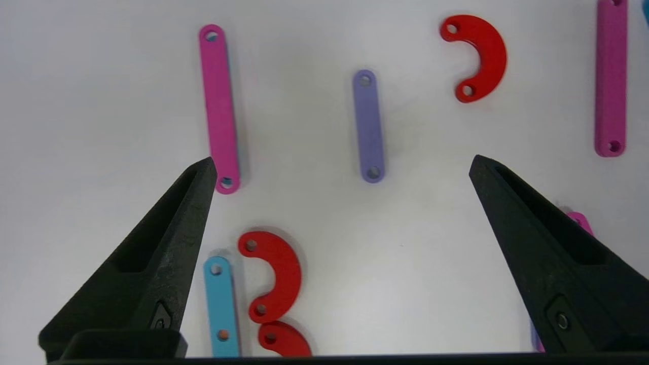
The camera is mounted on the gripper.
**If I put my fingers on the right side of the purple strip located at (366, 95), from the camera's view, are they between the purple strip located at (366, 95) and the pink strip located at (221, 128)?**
no

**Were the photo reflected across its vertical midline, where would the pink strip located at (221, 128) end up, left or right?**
right

